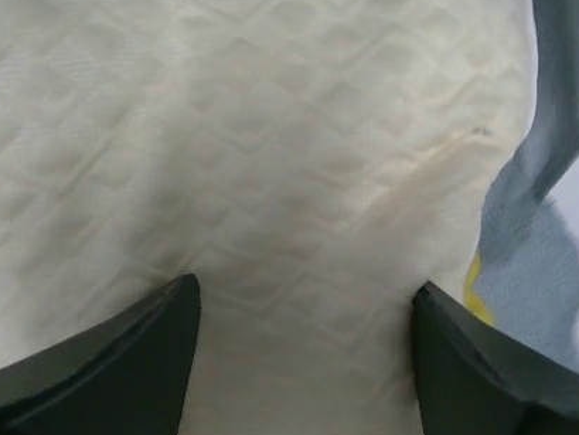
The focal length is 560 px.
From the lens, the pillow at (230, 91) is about 0.138 meters away.
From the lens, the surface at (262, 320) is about 0.144 meters away.
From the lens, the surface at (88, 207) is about 0.135 meters away.
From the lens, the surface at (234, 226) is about 0.142 meters away.
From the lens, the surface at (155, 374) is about 0.110 meters away.
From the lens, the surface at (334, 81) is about 0.132 meters away.
